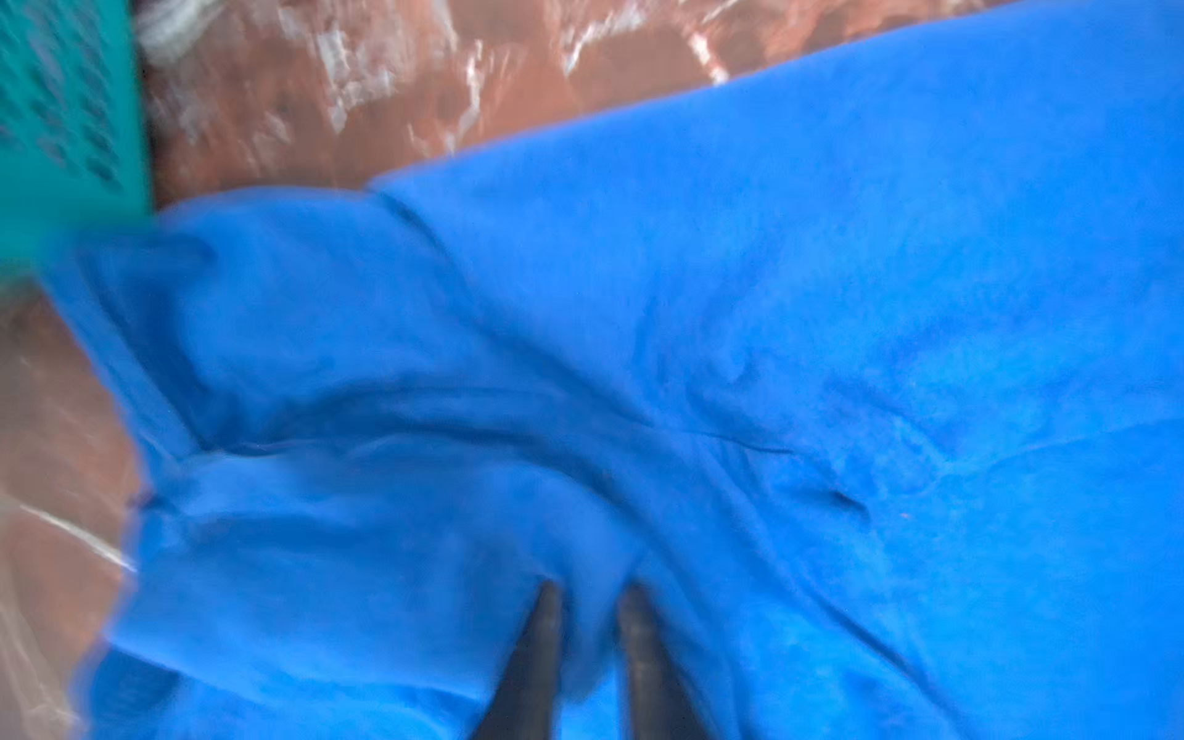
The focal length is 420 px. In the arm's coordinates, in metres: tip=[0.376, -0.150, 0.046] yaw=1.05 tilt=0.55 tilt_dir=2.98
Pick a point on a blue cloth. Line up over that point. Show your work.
Blue cloth: pixel (758, 343)
Going straight down, the gripper lands at: (604, 561)
Gap right in the image ≈ 0.042 m
Gap up in the image ≈ 0.057 m
Image right, in the arm's axes = (cos(yaw), sin(yaw)) = (cos(1.05), sin(1.05)) = (0.498, 0.867)
Image up, in the arm's axes = (-sin(yaw), cos(yaw)) = (-0.867, 0.498)
Move = gap right × image right + gap up × image up = 0.042 × (0.498, 0.867) + 0.057 × (-0.867, 0.498) = (-0.029, 0.065) m
Goal = tip + move = (0.376, -0.150) + (-0.029, 0.065) = (0.347, -0.085) m
Length of the move = √((-0.029)² + 0.065²) = 0.071 m
Lined up before moving (within 0.02 m)? 0.071 ≥ 0.02, so no
